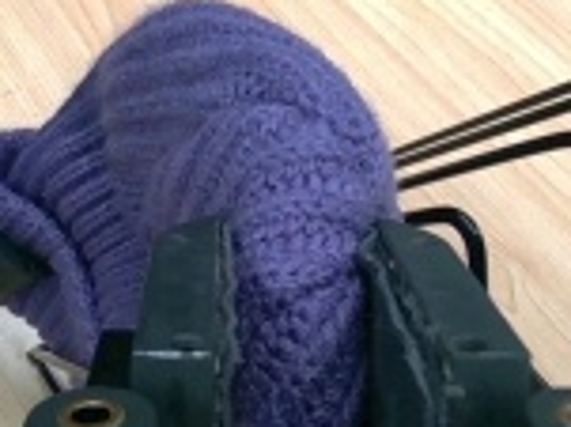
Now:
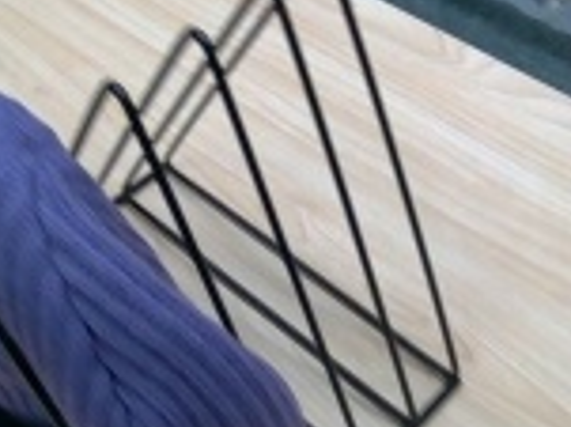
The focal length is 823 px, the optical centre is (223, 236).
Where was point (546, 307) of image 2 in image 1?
out of view
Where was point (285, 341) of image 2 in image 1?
out of view
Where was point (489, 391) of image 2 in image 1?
out of view
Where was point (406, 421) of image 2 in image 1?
out of view
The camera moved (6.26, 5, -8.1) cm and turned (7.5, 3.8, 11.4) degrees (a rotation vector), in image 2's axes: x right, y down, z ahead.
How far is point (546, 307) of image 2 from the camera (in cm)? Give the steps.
Same point in image 1: out of view, so can't triangulate
Estimated depth ≈ 39.0 cm
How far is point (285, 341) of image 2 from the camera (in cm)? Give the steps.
Same point in image 1: out of view, so can't triangulate
Estimated depth ≈ 37.9 cm
